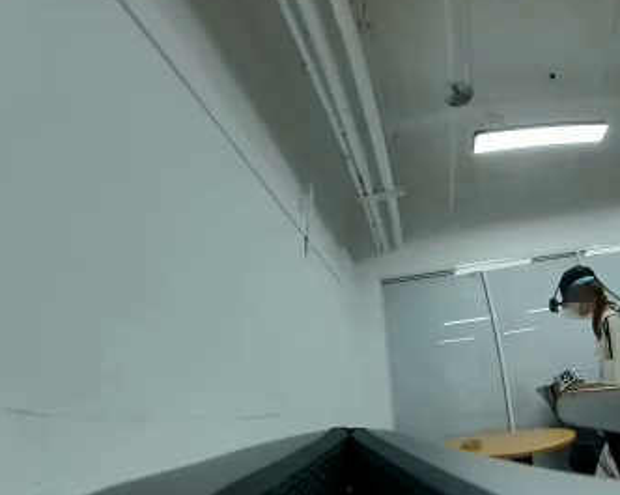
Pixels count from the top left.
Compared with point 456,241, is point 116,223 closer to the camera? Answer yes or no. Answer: Yes
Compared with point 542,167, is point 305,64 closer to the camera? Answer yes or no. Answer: Yes
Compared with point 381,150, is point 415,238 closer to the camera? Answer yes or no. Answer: No
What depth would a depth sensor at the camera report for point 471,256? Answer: It's 2.55 metres away.
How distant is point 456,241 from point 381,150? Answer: I'd say 1.45 metres.
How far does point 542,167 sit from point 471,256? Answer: I'd say 1.49 metres.
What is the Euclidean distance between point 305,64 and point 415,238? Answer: It's about 2.04 metres.
